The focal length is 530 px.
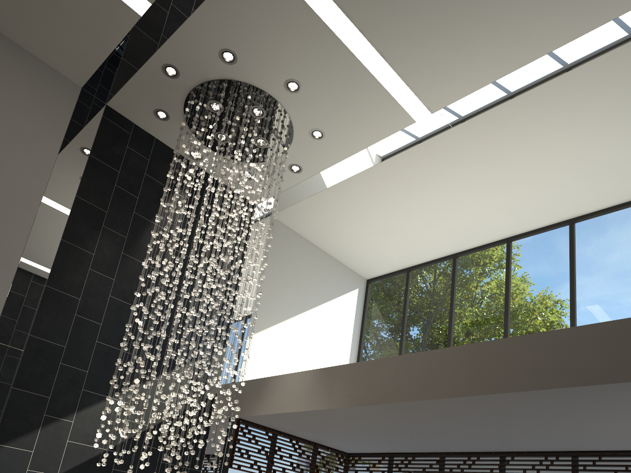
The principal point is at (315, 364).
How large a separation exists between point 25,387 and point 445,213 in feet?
18.4

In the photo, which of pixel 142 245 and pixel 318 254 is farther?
pixel 318 254

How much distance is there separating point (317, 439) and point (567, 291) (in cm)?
389

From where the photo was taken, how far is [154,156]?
6675 mm

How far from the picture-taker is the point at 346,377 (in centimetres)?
578

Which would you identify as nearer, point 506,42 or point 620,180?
point 506,42

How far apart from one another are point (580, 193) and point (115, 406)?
6.13 meters

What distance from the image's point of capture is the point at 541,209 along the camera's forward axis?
22.9ft

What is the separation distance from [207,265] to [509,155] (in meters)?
3.94

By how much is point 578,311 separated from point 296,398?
3.69 m

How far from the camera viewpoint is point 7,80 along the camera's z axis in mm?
5522

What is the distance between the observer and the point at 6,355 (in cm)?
520

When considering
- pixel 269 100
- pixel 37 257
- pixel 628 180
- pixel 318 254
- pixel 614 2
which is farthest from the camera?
pixel 318 254

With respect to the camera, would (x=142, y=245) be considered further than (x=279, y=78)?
Yes

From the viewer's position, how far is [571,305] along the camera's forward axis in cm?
669

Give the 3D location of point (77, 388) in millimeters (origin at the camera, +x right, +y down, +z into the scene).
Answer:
(-2526, 258, 5651)

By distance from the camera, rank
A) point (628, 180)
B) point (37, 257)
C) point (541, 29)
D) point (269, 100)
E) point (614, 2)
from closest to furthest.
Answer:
1. point (614, 2)
2. point (541, 29)
3. point (37, 257)
4. point (269, 100)
5. point (628, 180)

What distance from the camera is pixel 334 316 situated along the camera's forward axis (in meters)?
8.76

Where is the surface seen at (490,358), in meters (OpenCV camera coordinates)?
(1.52, -0.05, 4.62)

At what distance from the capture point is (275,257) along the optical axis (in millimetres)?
7959

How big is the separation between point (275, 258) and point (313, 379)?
259 cm

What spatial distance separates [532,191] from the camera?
6682 millimetres

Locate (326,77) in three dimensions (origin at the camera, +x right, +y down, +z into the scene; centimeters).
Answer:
(12, -296, 549)
